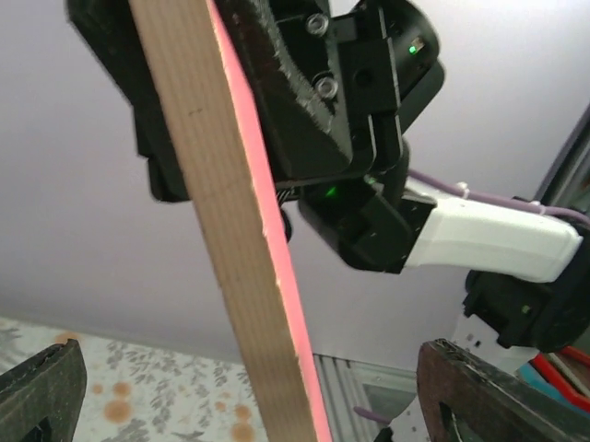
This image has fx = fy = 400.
the wooden bar at column 200, row 80 relative offset (hand frame) = left 1 cm, up 6 cm and forward 1 cm
